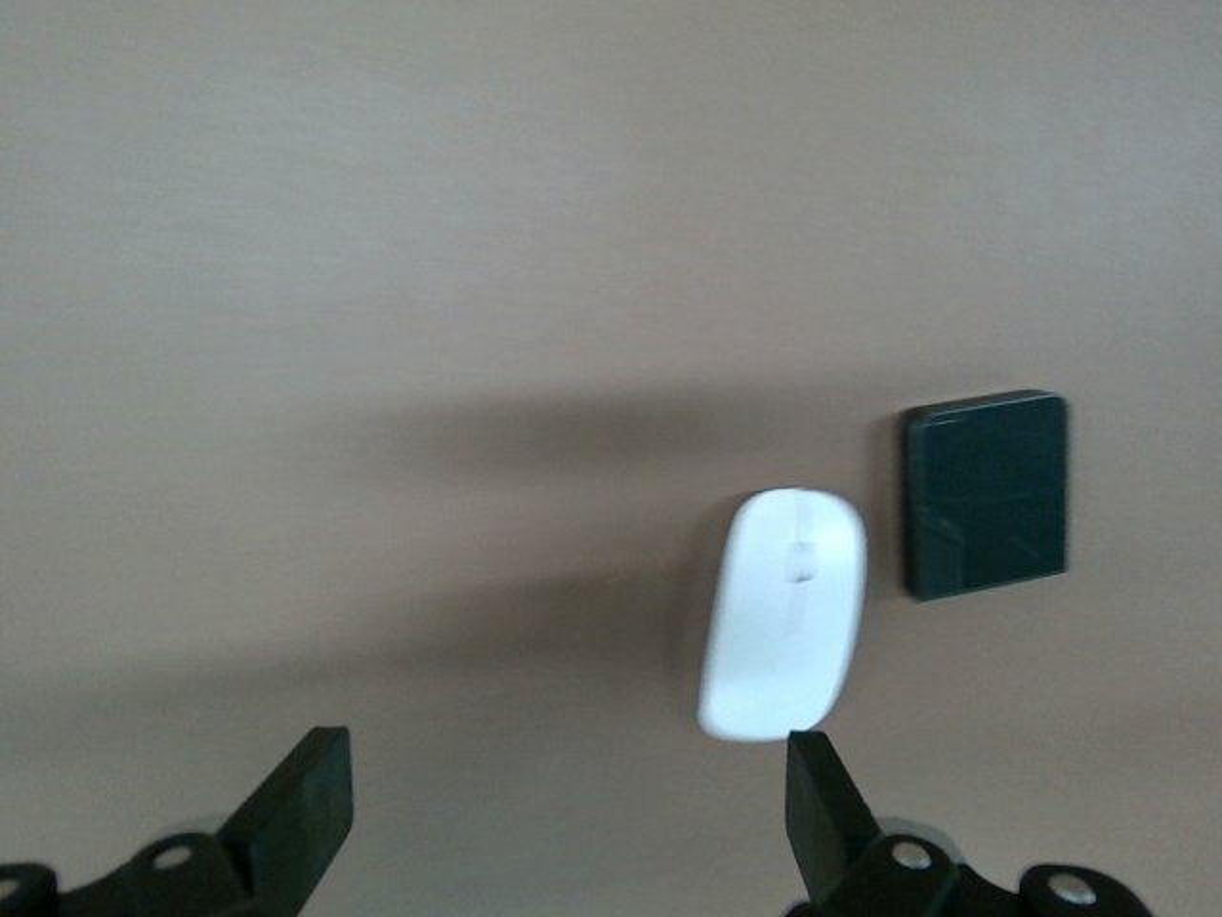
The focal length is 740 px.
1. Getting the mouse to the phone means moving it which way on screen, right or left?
right
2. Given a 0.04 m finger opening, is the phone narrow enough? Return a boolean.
false
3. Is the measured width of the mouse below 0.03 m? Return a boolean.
false
